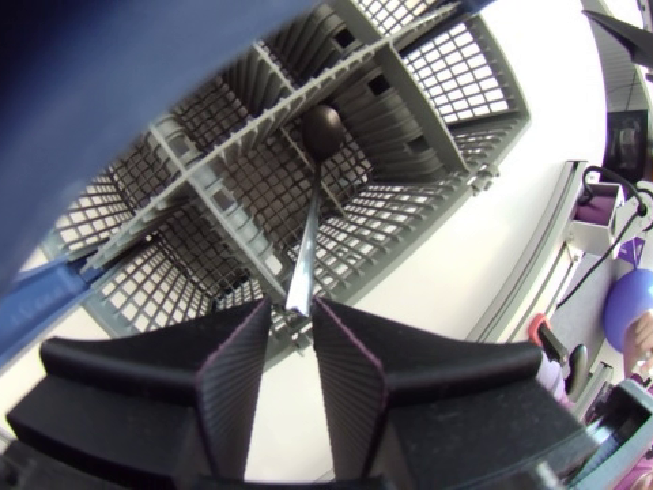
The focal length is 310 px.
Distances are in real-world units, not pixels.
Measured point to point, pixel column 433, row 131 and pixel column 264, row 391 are 24.0 cm apart.
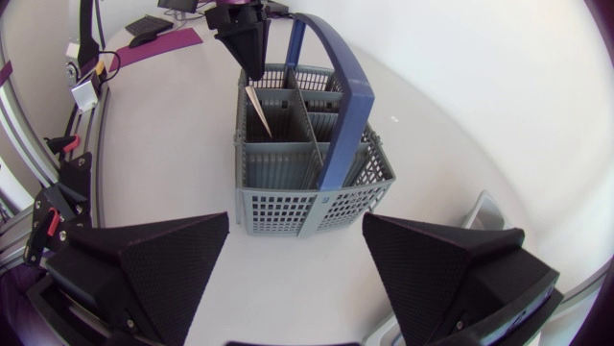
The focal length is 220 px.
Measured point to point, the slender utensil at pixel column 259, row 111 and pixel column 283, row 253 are 18.4 cm apart.
